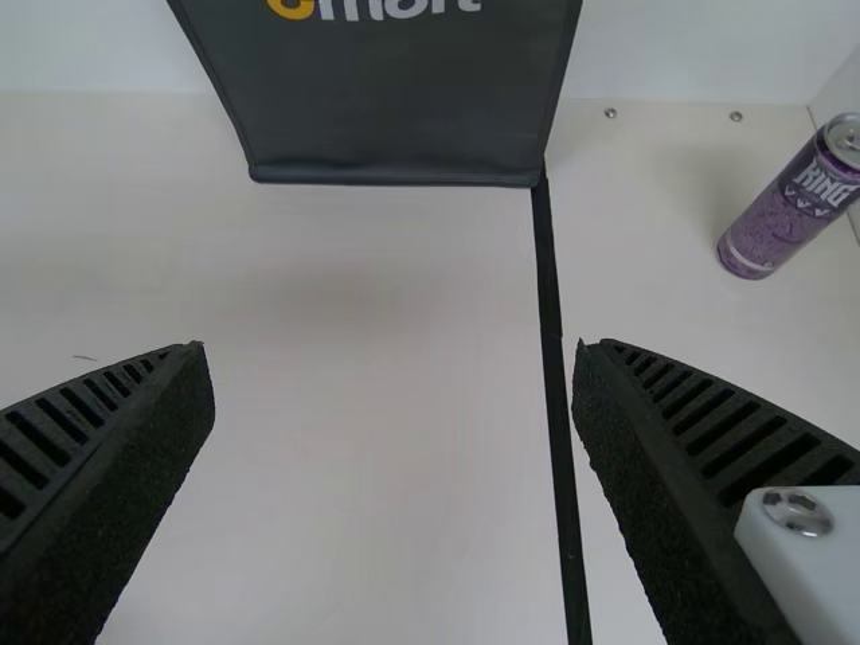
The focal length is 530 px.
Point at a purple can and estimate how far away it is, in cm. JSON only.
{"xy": [816, 188], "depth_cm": 38.7}
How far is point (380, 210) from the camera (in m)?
0.527
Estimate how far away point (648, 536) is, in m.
0.080
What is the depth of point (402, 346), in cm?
46.7
